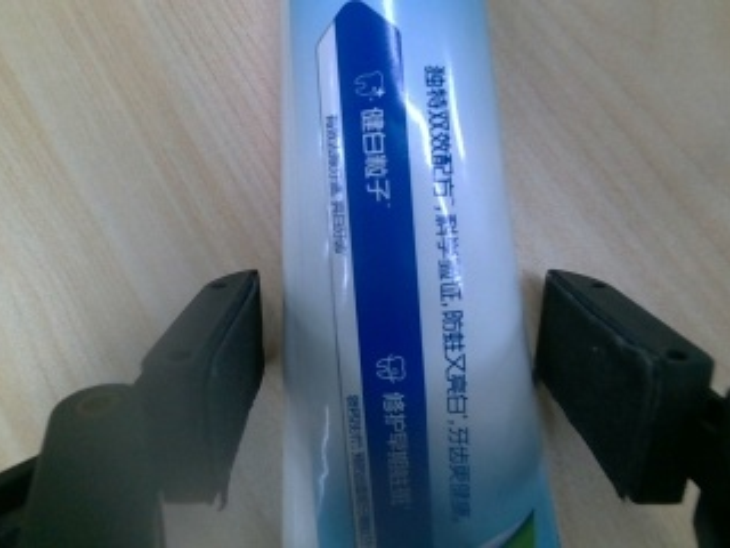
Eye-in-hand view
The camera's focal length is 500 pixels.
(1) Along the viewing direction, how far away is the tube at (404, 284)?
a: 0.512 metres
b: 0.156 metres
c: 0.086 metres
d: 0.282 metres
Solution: c
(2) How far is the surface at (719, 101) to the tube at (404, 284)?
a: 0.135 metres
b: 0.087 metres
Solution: b
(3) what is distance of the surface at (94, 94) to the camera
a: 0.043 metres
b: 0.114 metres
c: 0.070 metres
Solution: b
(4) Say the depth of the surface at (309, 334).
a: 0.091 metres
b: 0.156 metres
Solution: a
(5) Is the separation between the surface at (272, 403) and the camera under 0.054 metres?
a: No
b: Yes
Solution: a
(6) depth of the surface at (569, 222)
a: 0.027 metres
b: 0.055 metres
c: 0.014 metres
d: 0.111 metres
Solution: d
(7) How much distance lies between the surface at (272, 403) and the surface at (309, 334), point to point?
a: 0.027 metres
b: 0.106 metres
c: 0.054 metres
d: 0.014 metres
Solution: a
